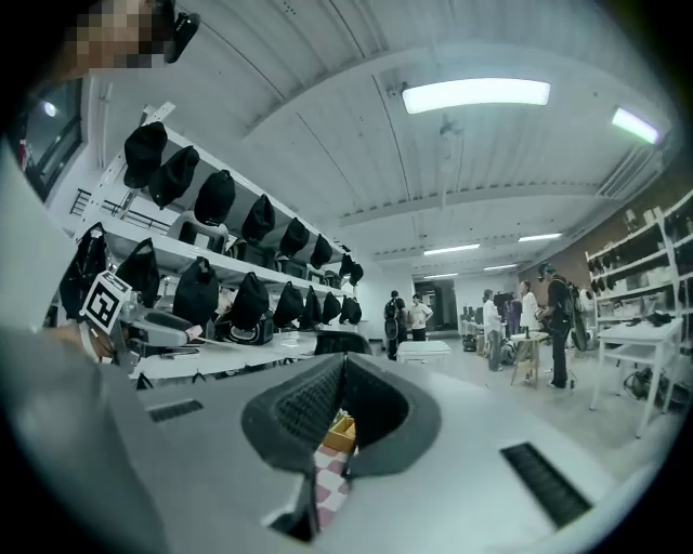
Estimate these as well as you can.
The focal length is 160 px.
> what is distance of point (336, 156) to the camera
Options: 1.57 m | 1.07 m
1.57 m
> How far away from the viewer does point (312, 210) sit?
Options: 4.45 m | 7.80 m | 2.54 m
2.54 m
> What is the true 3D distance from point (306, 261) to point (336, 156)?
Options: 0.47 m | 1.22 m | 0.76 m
1.22 m
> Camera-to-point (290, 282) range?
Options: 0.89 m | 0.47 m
0.89 m
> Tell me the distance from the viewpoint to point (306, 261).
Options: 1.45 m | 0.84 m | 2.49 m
1.45 m
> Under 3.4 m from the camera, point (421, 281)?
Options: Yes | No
No
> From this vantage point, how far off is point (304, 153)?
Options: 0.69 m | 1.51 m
1.51 m
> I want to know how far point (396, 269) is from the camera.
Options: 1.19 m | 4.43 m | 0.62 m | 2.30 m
4.43 m
